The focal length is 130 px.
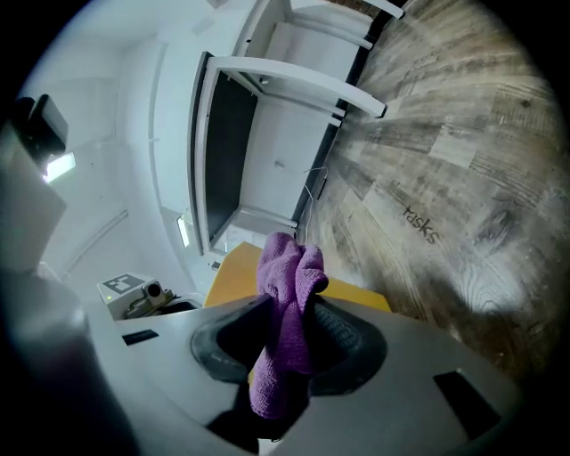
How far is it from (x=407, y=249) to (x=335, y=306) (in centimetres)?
23.7

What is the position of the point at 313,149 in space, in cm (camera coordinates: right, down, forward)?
(22.1, -72.1, 108.4)

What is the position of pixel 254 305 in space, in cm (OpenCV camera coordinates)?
(-2.2, 4.8, 7.8)

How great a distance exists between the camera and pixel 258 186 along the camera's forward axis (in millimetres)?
1348

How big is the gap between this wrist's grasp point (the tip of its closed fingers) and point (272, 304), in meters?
0.012

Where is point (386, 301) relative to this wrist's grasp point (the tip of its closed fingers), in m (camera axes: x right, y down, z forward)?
(0.200, 0.087, 0.106)

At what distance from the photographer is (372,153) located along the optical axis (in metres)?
0.400

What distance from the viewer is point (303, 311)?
8.9 centimetres

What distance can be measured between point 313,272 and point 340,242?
42.7cm

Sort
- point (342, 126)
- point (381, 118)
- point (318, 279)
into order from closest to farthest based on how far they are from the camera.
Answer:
point (318, 279), point (381, 118), point (342, 126)

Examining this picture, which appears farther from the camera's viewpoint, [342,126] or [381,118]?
[342,126]

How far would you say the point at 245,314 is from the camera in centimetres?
6.7

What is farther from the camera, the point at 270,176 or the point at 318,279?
the point at 270,176

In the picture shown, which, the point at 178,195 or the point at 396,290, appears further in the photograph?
the point at 178,195

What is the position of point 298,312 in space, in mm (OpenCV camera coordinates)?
(7, 60, 90)

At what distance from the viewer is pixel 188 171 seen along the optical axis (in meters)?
0.537

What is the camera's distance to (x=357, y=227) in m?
0.401

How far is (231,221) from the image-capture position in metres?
1.275

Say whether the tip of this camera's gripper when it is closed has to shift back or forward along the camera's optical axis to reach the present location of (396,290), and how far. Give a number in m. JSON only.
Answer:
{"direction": "forward", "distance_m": 0.095}

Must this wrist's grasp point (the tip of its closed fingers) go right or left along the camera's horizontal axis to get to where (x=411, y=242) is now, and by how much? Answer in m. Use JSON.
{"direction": "right", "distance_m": 0.237}

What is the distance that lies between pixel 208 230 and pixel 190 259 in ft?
10.552

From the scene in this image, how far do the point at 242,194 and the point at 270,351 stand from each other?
1499 mm

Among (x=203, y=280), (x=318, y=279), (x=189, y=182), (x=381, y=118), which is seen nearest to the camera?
(x=318, y=279)

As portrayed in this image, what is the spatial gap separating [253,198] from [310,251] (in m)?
1.434

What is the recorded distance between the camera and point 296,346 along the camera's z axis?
7.8 cm

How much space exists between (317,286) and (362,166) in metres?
0.537

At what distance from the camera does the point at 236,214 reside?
1.386 m
